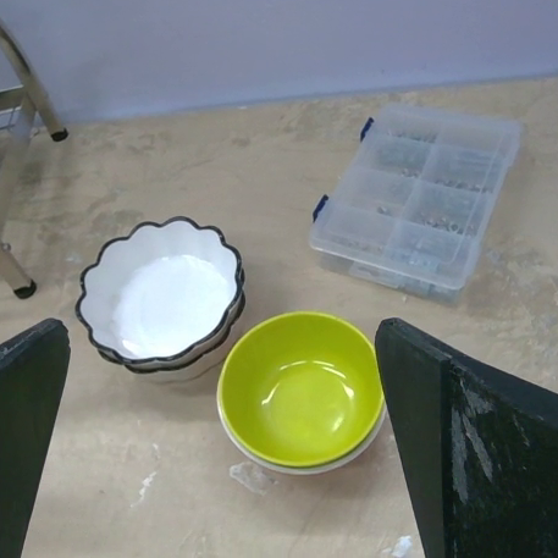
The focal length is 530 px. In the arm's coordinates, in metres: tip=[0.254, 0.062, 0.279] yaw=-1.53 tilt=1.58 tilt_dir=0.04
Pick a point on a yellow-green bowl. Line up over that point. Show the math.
Yellow-green bowl: at (298, 384)
Going straight down, the gripper lands at: (313, 547)
Offset right in the image ≈ 0.002 m
Offset up in the image ≈ 0.110 m
Image right, in the arm's axes = (cos(yaw), sin(yaw)) = (cos(-1.53), sin(-1.53)) = (0.041, -0.999)
Image up, in the arm's axes = (-sin(yaw), cos(yaw)) = (0.999, 0.041)
Move = offset right · image right + offset up · image up = 0.002 · (0.041, -0.999) + 0.110 · (0.999, 0.041) = (0.110, 0.003) m
Target = tip + move = (0.254, 0.062) + (0.110, 0.003) = (0.364, 0.065) m
Length of the move = √(0.110² + 0.003²) = 0.110 m
Lined up to begin with (within 0.02 m)? 0.110 ≥ 0.02, so no
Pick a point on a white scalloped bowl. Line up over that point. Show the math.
White scalloped bowl: at (161, 283)
Going straight down, the gripper lands at: (313, 547)
Offset right in the image ≈ -0.111 m
Offset up in the image ≈ 0.217 m
Image right, in the arm's axes = (cos(yaw), sin(yaw)) = (cos(-1.53), sin(-1.53)) = (0.041, -0.999)
Image up, in the arm's axes = (-sin(yaw), cos(yaw)) = (0.999, 0.041)
Move = offset right · image right + offset up · image up = -0.111 · (0.041, -0.999) + 0.217 · (0.999, 0.041) = (0.212, 0.120) m
Target = tip + move = (0.254, 0.062) + (0.212, 0.120) = (0.466, 0.182) m
Length of the move = √(0.212² + 0.120²) = 0.244 m
Lined up to begin with (within 0.02 m)? 0.244 ≥ 0.02, so no
